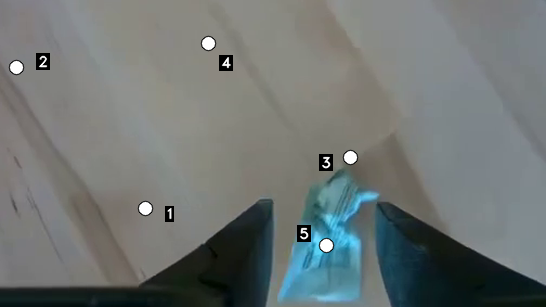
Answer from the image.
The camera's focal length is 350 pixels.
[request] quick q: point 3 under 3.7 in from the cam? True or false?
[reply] False
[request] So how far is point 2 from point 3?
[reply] ~5.5 in
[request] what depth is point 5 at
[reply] ~5.3 in
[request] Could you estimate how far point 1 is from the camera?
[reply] ~5.5 in
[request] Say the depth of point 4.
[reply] ~5.9 in
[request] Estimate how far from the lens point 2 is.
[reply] ~5.8 in
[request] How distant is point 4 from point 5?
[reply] ~3.8 in
